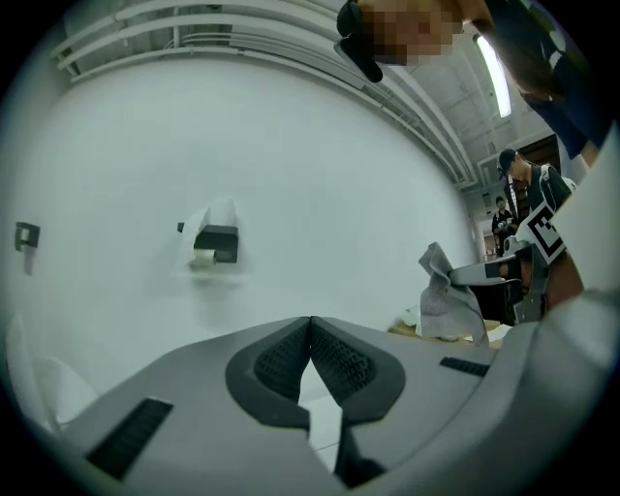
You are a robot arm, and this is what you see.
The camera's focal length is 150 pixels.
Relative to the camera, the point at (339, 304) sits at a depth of 60 cm.
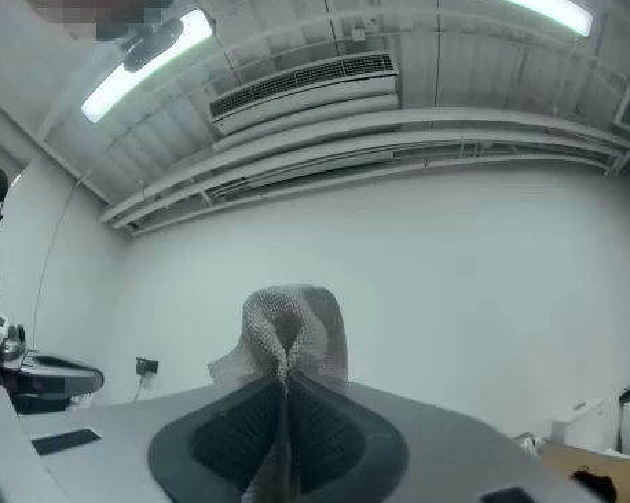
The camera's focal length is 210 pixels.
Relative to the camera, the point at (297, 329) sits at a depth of 12 cm.
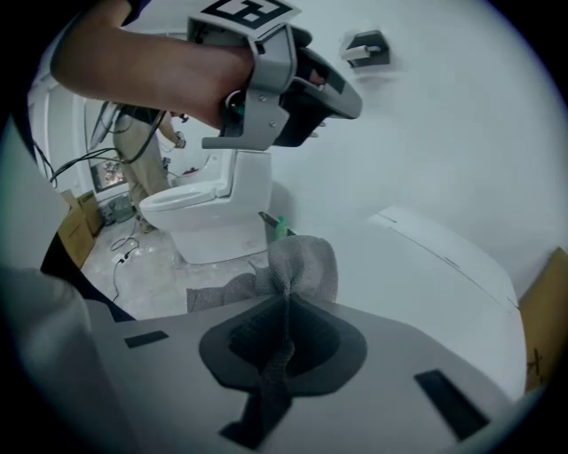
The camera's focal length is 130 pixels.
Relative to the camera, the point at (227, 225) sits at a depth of 75 cm.
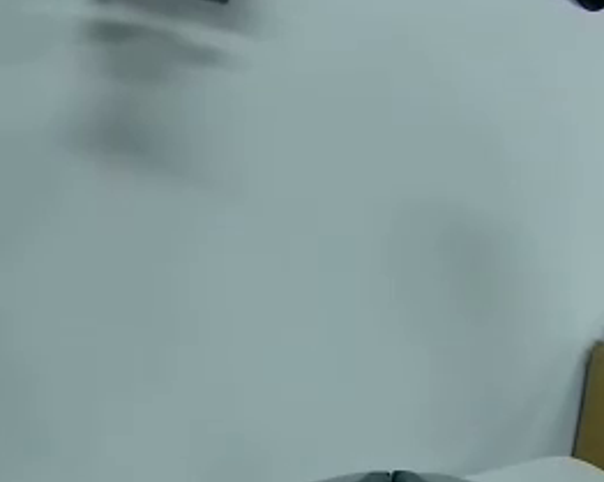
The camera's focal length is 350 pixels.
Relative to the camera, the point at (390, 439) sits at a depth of 40 cm.
